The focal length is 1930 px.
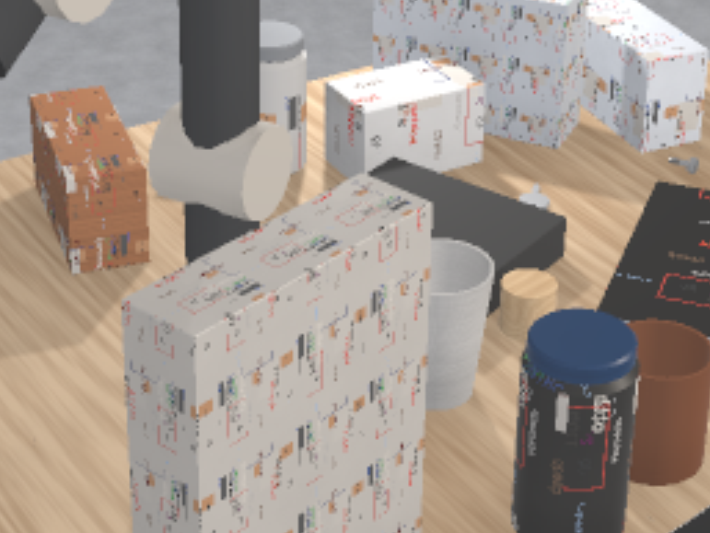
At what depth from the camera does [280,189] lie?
1359 millimetres

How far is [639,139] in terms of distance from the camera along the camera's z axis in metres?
1.770

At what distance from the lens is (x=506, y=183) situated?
5.644 feet

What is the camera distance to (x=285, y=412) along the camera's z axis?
112.3 centimetres

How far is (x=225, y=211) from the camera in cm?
133.5

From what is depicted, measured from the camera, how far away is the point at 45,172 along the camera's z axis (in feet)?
5.364

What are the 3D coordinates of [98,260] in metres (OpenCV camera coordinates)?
(-0.209, -0.005, 1.579)

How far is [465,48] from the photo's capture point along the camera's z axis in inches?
69.59

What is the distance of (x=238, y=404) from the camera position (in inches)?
42.72

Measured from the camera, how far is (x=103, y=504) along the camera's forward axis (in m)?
1.325
